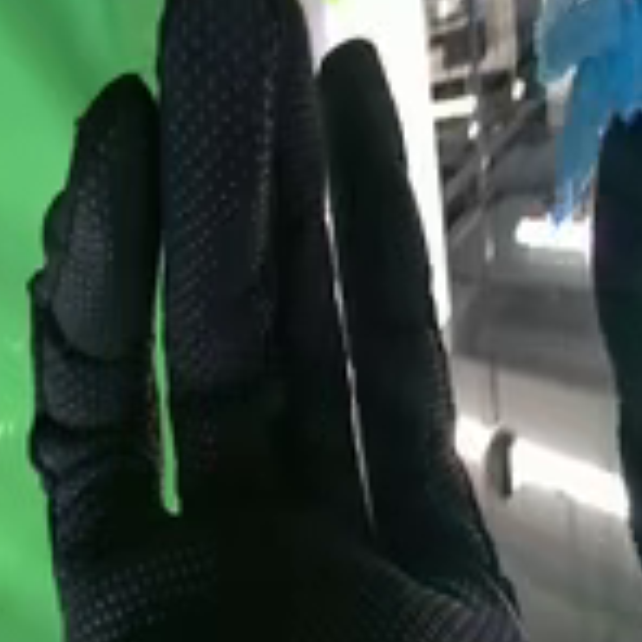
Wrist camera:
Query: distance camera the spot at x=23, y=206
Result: 1047 mm
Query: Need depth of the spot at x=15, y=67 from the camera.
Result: 1011 mm
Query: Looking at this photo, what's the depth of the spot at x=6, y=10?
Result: 991 mm
